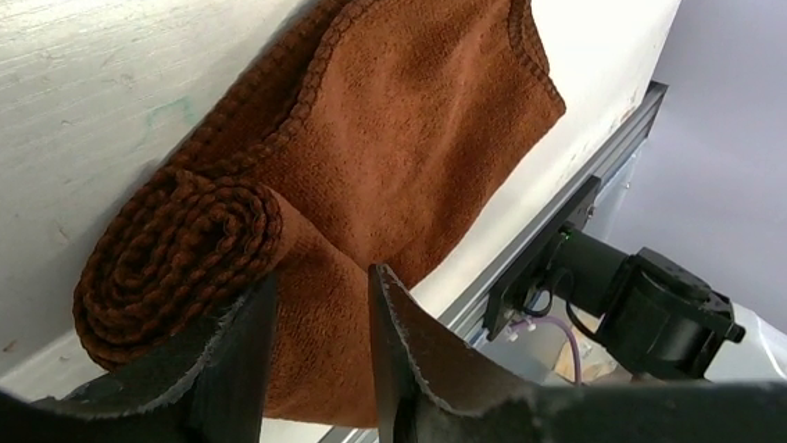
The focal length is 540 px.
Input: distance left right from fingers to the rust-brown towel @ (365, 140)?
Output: right by 13 millimeters
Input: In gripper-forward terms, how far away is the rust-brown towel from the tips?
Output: around 48 millimeters
